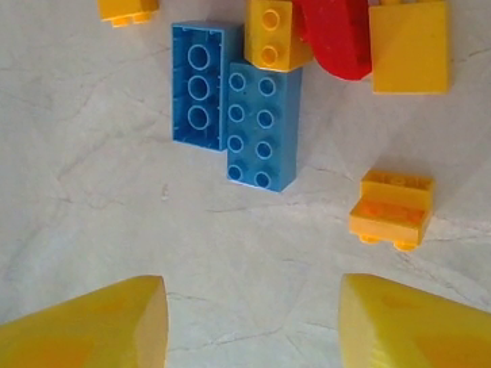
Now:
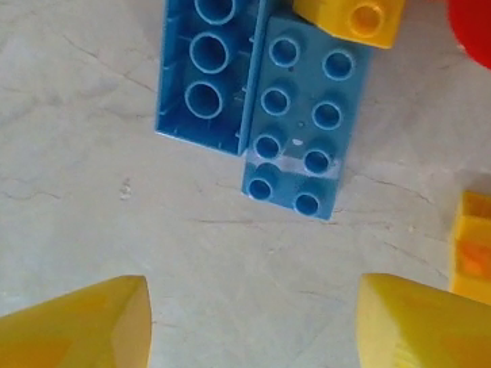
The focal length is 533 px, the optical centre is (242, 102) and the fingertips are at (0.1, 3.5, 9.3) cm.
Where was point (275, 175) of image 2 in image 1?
[243, 162]
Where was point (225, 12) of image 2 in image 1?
[205, 62]
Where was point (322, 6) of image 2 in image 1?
[253, 52]
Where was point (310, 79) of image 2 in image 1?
[253, 97]
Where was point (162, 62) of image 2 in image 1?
[173, 96]
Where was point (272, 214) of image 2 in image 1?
[256, 200]
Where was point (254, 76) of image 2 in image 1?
[223, 98]
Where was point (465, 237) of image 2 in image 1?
[367, 196]
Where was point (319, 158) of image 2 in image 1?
[265, 147]
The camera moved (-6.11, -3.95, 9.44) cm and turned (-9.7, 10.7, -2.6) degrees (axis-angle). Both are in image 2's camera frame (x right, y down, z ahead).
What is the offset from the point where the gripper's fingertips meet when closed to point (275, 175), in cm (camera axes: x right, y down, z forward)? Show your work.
Same point in image 1: (243, 162)
Lens distortion: small
Without the rotation = (243, 162) rotated by (9.7, -10.7, 2.6) degrees = (142, 69)
Shift in x = 142 - 275 = -133 px
Pixels from centre = 142 - 242 = -100 px
Depth = (focal length · move right - pixels from centre · move ahead) / shift = (533 · (-6.11) - (-100) · 9.44) / (-133) = (-3256.63 - (-944)) / (-133) = -2312.63 / (-133) = 17.4 cm
Right of the camera = (x - centre x) · depth / focal length = (275 - 242) · 17.4 / 533 = 1.1 cm
Down from the camera = (y - centre y) · depth / focal length = (175 - 102) · 17.4 / 533 = 2.4 cm
From the fingertips = (right, down, depth) - fingertips = (1.1, 2.4, 17.4) - (0.1, 3.5, 9.3) = (1.0, -1.1, 8.1) cm
Between the fingers? no
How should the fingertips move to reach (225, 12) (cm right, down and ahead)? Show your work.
Same point in image 1: (205, 62)
Lens distortion: small
Without the rotation = (205, 62) rotated by (9.7, -10.7, 2.6) degrees = (104, -38)
Shift in x = 104 - 225 = -121 px
Pixels from centre = 104 - 242 = -138 px
Depth = (focal length · move right - pixels from centre · move ahead) / shift = (533 · (-6.11) - (-138) · 9.44) / (-121) = (-3256.63 - (-1302.72)) / (-121) = -1953.91 / (-121) = 16.1 cm
Right of the camera = (x - centre x) · depth / focal length = (225 - 242) · 16.1 / 533 = -0.5 cm
Down from the camera = (y - centre y) · depth / focal length = (12 - 102) · 16.1 / 533 = -2.7 cm
From the fingertips = (right, down, depth) - fingertips = (-0.5, -2.7, 16.1) - (0.1, 3.5, 9.3) = (-0.6, -6.2, 6.8) cm
Between the fingers? no
